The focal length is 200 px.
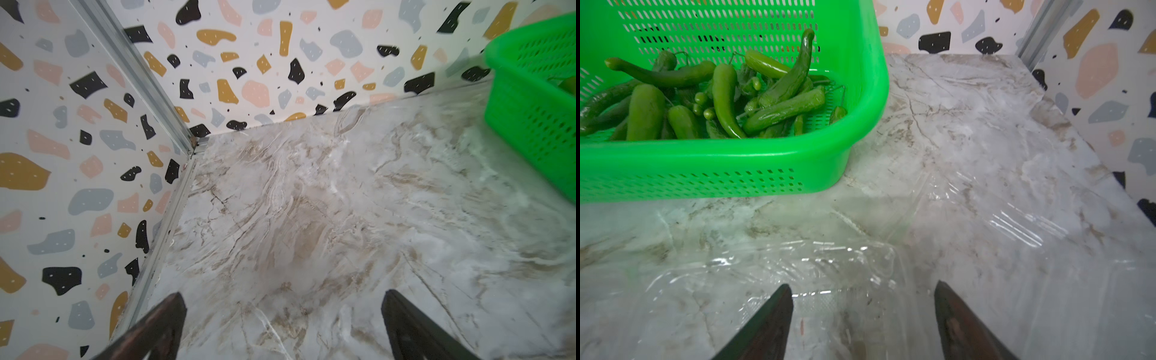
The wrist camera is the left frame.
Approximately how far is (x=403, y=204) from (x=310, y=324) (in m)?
0.177

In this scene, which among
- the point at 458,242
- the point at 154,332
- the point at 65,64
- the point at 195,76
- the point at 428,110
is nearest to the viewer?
the point at 154,332

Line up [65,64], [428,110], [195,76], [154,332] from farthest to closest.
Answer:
[195,76]
[428,110]
[65,64]
[154,332]

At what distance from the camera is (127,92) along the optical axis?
36.7 centimetres

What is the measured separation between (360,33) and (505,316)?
0.398m

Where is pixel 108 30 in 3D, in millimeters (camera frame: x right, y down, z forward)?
(-288, -239, 330)

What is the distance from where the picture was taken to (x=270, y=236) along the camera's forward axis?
27.9 cm

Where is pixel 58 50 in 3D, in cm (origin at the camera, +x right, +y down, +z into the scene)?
(-30.8, -17.5, 27.5)

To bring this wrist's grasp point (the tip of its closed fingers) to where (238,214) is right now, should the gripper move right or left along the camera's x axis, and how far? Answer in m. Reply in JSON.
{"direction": "left", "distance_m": 0.071}

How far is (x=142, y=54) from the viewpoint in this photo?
37.6cm

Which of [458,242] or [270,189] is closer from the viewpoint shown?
[458,242]

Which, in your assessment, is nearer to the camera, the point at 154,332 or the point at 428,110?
the point at 154,332

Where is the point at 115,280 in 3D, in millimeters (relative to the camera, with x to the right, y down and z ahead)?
(-261, 135, 310)

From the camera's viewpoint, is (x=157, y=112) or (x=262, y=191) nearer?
(x=262, y=191)

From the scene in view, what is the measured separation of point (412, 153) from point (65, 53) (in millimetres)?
517

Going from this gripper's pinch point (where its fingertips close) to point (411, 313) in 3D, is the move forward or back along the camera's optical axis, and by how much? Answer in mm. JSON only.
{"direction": "back", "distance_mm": 19}

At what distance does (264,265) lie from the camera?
256mm

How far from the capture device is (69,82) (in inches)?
11.20

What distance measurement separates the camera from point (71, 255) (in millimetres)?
267

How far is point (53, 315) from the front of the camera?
0.242 m

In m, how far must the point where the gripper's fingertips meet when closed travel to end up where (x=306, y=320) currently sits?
0.143

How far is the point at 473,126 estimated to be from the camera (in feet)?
1.019

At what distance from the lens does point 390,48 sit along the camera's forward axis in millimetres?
362

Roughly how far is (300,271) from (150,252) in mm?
292

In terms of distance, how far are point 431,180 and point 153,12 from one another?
0.491m

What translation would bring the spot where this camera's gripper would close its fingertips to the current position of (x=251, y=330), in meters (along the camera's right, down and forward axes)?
(-0.037, 0.094, 0.122)

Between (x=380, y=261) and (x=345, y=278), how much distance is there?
0.044 meters
